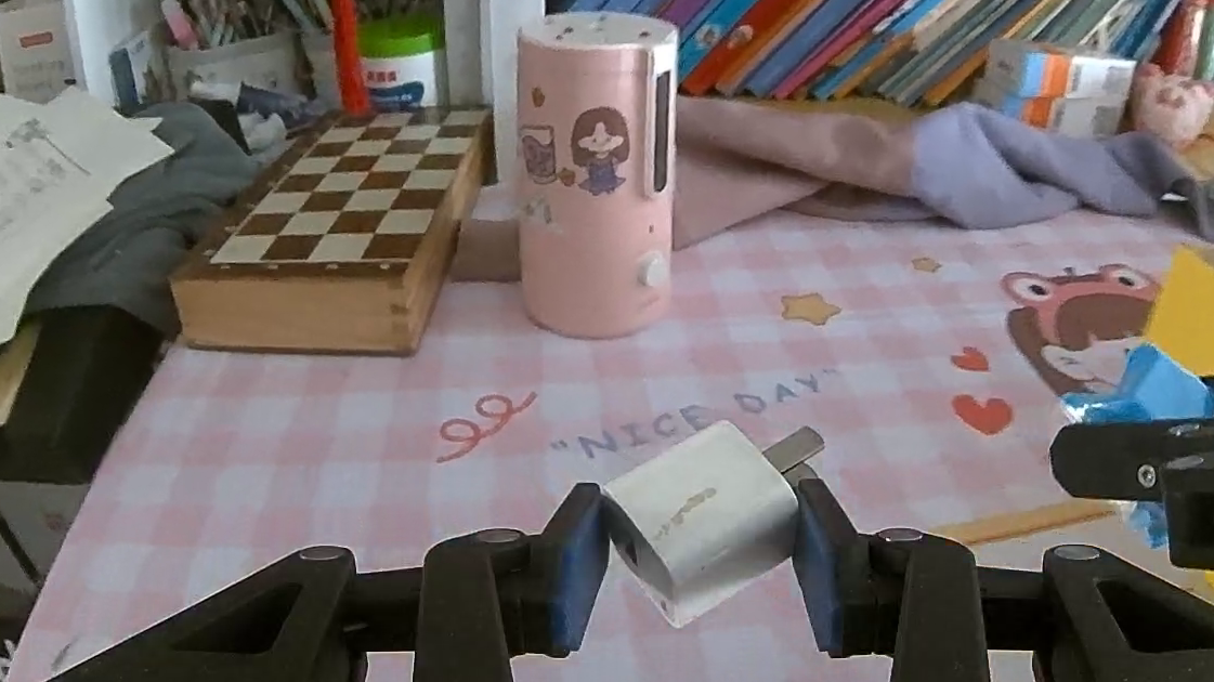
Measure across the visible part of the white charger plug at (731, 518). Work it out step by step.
True size ≈ 2.7 cm
Opposite edges: (688, 439), (762, 573)
Size in the image = √((762 - 688)² + (573 - 439)²) = 153 px
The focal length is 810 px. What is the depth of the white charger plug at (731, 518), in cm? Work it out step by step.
Distance from the camera = focal length × true size / size in the image = 810 × 2.7 / 153 = 14.3 cm
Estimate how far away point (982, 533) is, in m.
0.340
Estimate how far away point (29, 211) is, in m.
0.392
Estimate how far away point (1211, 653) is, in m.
0.064
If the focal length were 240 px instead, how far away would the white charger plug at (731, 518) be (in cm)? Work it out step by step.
Distance from the camera = focal length × true size / size in the image = 240 × 2.7 / 153 = 4.2 cm
